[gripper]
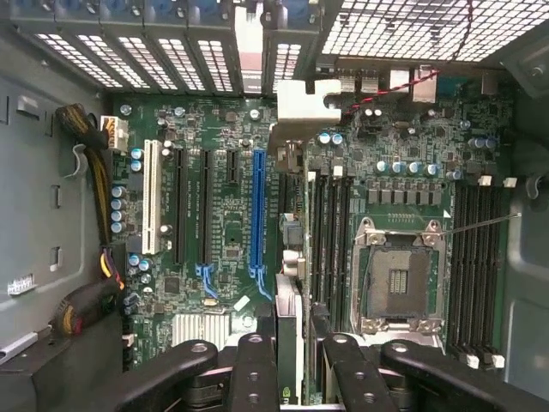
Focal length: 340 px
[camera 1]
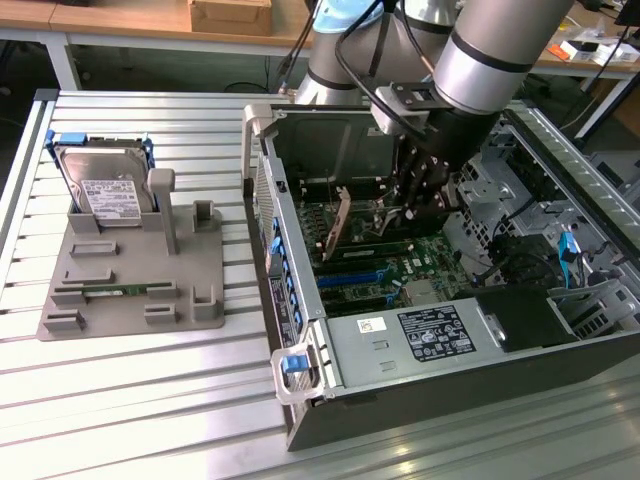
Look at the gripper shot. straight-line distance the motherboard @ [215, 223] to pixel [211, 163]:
5 centimetres
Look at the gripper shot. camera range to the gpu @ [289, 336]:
13 centimetres
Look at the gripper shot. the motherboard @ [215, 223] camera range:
27 centimetres
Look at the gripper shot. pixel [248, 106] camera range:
27 centimetres
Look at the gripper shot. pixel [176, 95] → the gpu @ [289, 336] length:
21 centimetres
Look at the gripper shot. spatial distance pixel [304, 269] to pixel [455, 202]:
19 centimetres
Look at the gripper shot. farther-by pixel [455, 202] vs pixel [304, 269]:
13 centimetres
